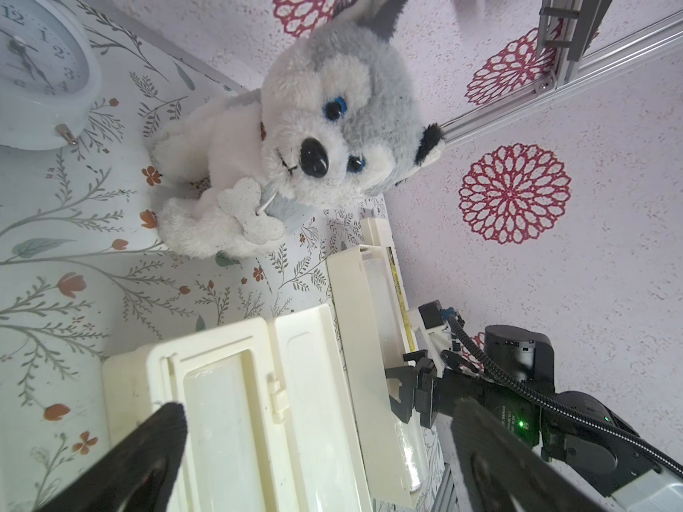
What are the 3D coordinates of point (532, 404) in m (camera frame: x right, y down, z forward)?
(0.214, 0.156, 0.334)

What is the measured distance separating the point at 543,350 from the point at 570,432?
0.256ft

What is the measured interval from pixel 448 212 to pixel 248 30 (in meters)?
0.574

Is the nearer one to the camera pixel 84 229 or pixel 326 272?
pixel 84 229

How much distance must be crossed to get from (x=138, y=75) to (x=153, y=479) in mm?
336

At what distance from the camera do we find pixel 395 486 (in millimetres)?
414

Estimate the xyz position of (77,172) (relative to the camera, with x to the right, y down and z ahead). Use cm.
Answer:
(-20.5, -6.1, 21.1)

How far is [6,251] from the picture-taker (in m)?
0.169

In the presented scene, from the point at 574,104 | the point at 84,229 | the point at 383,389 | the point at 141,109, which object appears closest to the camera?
the point at 84,229

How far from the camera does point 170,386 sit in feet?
0.525

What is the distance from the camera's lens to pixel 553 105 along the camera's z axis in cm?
63.9

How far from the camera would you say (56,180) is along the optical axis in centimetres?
19.9

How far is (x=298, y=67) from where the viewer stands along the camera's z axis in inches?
7.04

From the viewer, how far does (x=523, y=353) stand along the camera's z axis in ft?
1.107

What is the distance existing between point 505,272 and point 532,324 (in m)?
0.117

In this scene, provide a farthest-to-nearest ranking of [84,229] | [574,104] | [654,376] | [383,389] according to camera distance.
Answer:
[574,104] > [654,376] > [383,389] > [84,229]

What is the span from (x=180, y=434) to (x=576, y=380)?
758 mm

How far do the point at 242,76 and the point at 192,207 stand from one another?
0.249m

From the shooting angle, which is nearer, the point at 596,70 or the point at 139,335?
the point at 139,335

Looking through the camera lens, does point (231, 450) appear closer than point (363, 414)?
Yes

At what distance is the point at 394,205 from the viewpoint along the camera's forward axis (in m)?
0.822

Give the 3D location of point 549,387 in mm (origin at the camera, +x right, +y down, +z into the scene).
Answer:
(227, 135, 327)

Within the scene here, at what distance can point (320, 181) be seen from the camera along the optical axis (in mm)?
186
